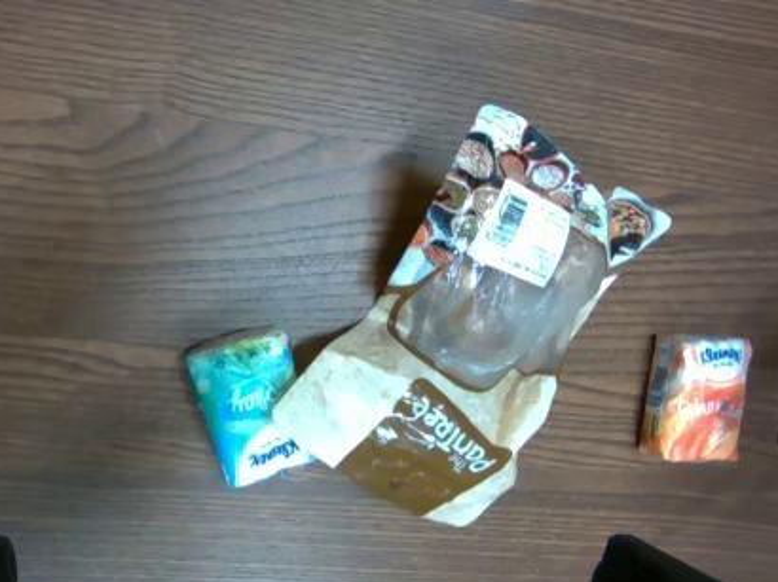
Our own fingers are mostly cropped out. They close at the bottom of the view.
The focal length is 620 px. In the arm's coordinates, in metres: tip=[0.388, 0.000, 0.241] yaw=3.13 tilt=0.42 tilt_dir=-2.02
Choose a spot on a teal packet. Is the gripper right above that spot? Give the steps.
Teal packet: pixel (243, 370)
Where the gripper would land: (215, 378)
Offset right in the picture ≈ 0.014 m
Offset up in the picture ≈ 0.004 m
Picture right, in the arm's axes = (cos(yaw), sin(yaw)) = (cos(3.13), sin(3.13)) = (-1.000, 0.012)
Picture up, in the arm's axes = (-sin(yaw), cos(yaw)) = (-0.012, -1.000)
Move = offset right · picture right + offset up · picture up = 0.014 · (-1.000, 0.012) + 0.004 · (-0.012, -1.000) = (-0.014, -0.004) m
New position = tip + move = (0.388, 0.000) + (-0.014, -0.004) = (0.374, -0.004) m
Distance to move = √((-0.014)² + (-0.004)²) = 0.015 m
Lined up (within 0.02 m)? 0.015 < 0.02, so yes
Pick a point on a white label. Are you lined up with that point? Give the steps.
White label: pixel (517, 245)
Where the gripper would land: (215, 378)
Offset right in the picture ≈ 0.141 m
Offset up in the picture ≈ 0.067 m
Picture right, in the arm's axes = (cos(yaw), sin(yaw)) = (cos(3.13), sin(3.13)) = (-1.000, 0.012)
Picture up, in the arm's axes = (-sin(yaw), cos(yaw)) = (-0.012, -1.000)
Move = offset right · picture right + offset up · picture up = 0.141 · (-1.000, 0.012) + 0.067 · (-0.012, -1.000) = (-0.142, -0.065) m
New position = tip + move = (0.388, 0.000) + (-0.142, -0.065) = (0.246, -0.065) m
Distance to move = √((-0.142)² + (-0.065)²) = 0.156 m
Lined up (within 0.02 m)? 0.156 ≥ 0.02, so no
